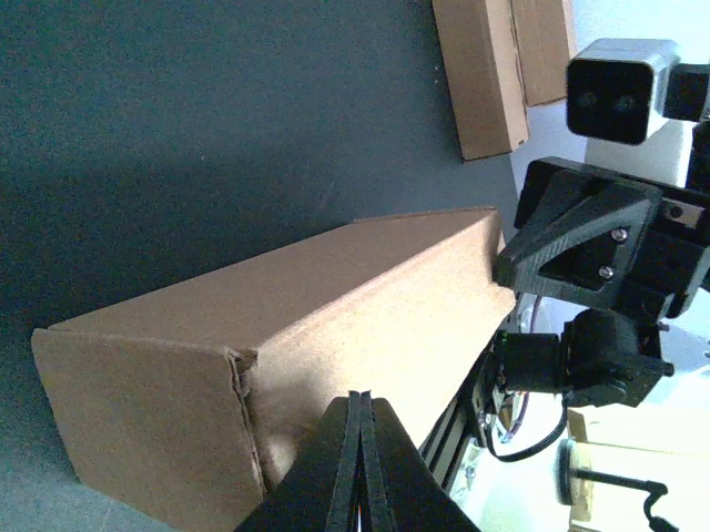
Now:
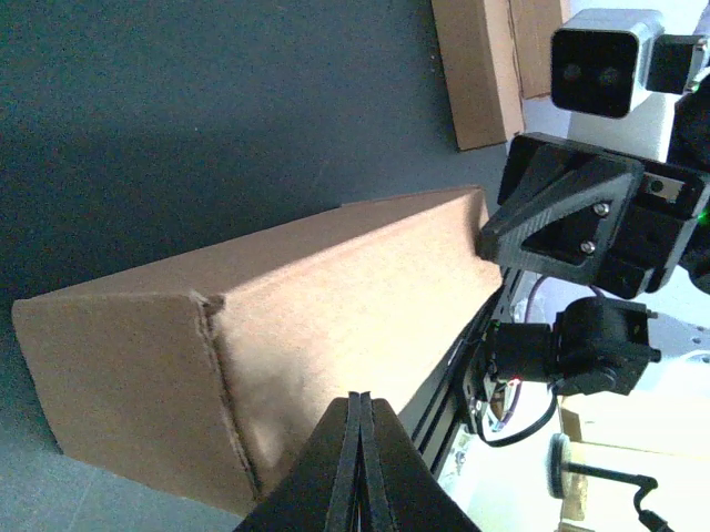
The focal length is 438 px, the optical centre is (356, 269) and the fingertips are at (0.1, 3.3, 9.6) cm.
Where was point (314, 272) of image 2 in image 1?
[340, 315]
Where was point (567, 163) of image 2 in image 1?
[584, 189]
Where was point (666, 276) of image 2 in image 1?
[687, 301]
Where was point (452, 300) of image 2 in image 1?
[467, 330]
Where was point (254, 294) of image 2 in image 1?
[284, 345]
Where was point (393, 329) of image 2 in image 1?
[411, 369]
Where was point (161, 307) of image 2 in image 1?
[192, 360]
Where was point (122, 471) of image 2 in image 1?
[140, 506]
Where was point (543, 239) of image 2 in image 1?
[560, 265]
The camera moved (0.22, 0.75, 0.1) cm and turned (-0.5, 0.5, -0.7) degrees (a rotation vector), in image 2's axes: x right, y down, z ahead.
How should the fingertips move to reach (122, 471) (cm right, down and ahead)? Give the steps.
In image 1: (140, 506)
Lens distortion: small
Without the rotation = (140, 506) rotated by (0.5, -0.5, 0.7) degrees = (133, 499)
Parallax in y = 499 − 471 = 28 px
Pixels from centre = 499 − 269 = 230 px
Depth = (focal length × move down − pixels from centre × move ahead) / parallax = (438 × 0.75 − 230 × 0.1) / 28 = (328.5 − 23) / 28 = 305.5 / 28 = 10.9 cm
Right of the camera = (x − centre x) × depth / focal length = (122 − 356) × 10.9 / 438 = -5.8 cm
Down from the camera = (y − centre y) × depth / focal length = (471 − 269) × 10.9 / 438 = 5.0 cm
From the fingertips = (right, down, depth) − fingertips = (-5.8, 5.0, 10.9) − (0.1, 3.3, 9.6) = (-5.9, 1.7, 1.3) cm
If I closed now, would that point be between the fingertips? no
